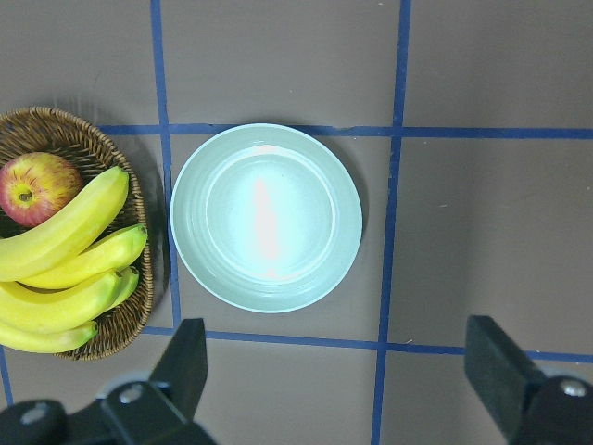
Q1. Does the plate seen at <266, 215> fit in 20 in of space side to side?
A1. Yes

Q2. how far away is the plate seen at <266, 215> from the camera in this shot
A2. 45.7 cm

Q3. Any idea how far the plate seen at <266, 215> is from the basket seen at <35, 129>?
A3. 25.2 cm

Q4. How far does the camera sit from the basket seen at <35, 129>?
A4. 44.3 cm

